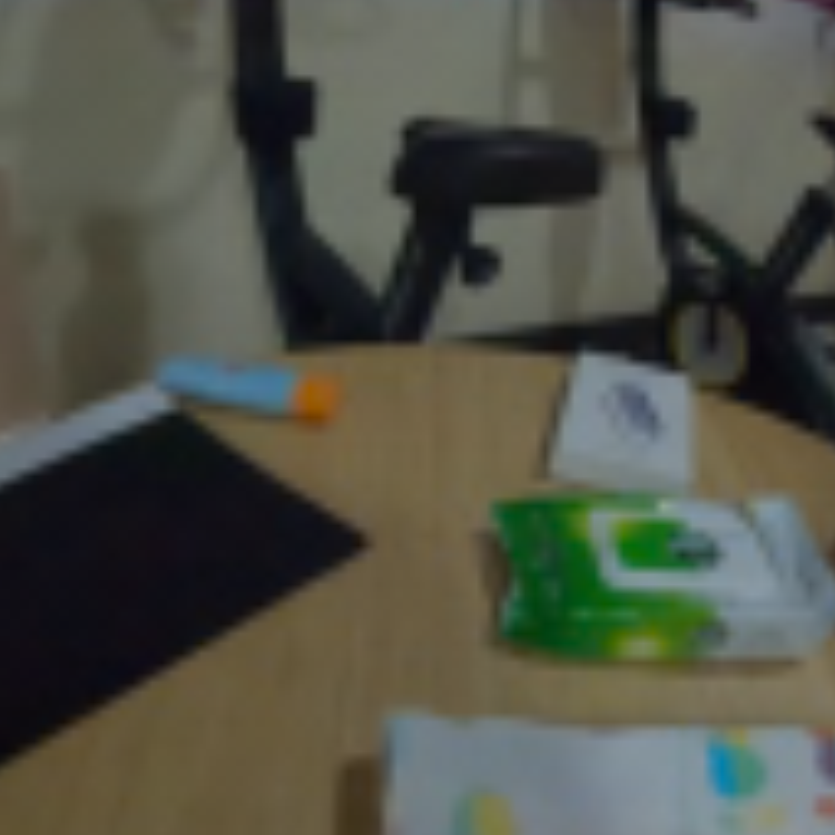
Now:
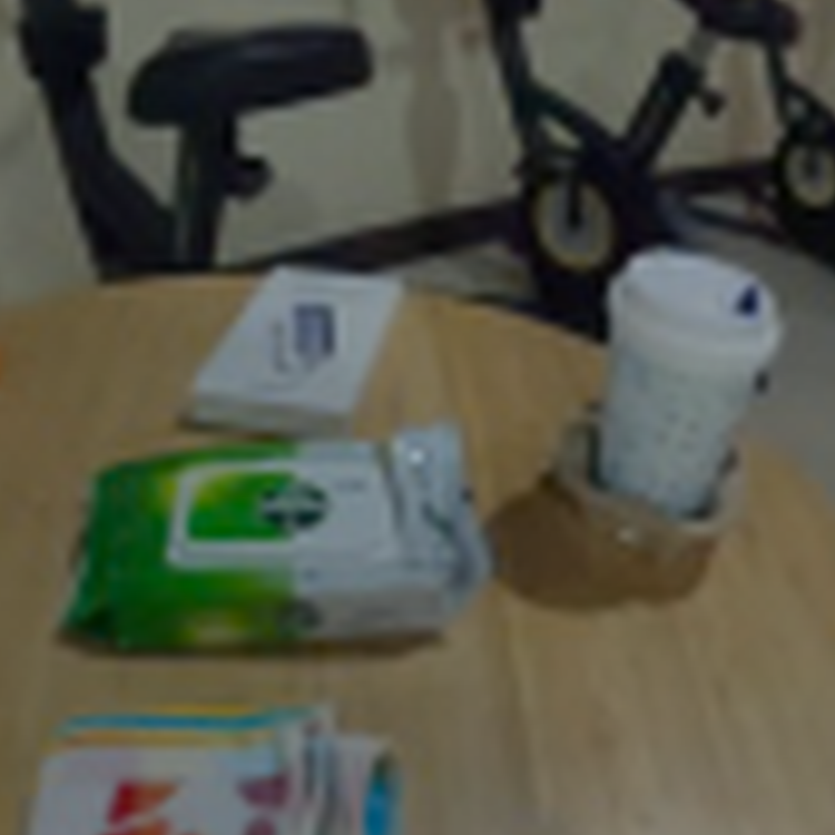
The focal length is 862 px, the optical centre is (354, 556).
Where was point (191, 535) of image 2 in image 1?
[621, 563]
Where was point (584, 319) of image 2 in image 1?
hidden
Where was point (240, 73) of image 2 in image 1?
[492, 168]
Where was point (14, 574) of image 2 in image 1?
[427, 587]
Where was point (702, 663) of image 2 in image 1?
out of view
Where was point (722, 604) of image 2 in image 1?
out of view
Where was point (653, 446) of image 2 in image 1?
out of view
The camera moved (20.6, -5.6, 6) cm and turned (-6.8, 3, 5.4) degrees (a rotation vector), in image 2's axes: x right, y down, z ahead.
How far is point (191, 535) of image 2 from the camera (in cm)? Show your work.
Same point in image 1: (621, 563)
Lens distortion: too large to triangulate
Depth by eye ≈ 42.6 cm
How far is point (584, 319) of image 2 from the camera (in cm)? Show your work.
Same point in image 1: hidden, so can't triangulate
Depth by eye ≈ 205.5 cm
